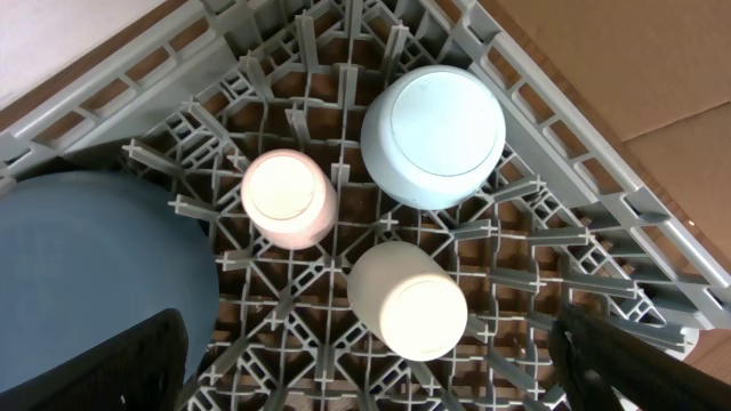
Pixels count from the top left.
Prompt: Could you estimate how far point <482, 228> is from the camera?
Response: Approximately 11.5 in

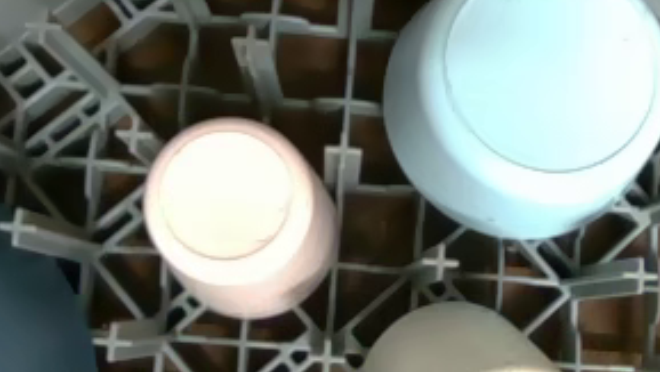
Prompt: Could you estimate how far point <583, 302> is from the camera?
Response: Approximately 13.6 in

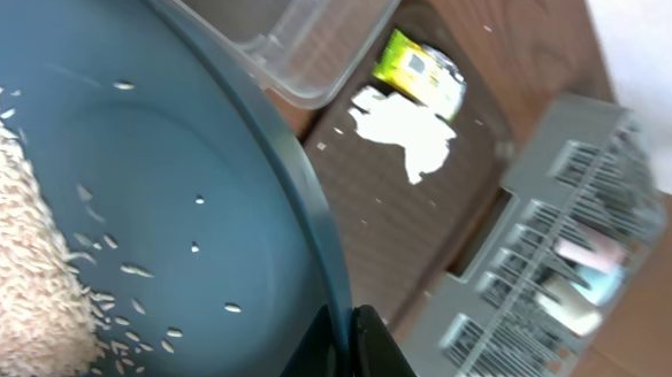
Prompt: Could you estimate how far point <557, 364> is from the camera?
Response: Approximately 33.5 in

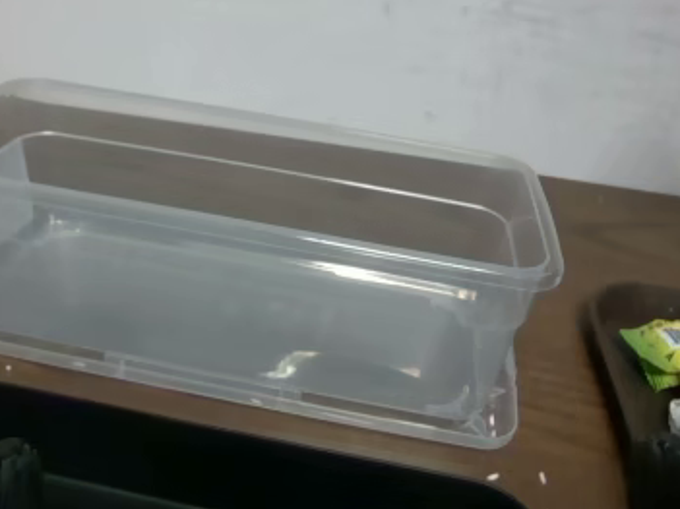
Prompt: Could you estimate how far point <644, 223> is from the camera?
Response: Approximately 21.7 in

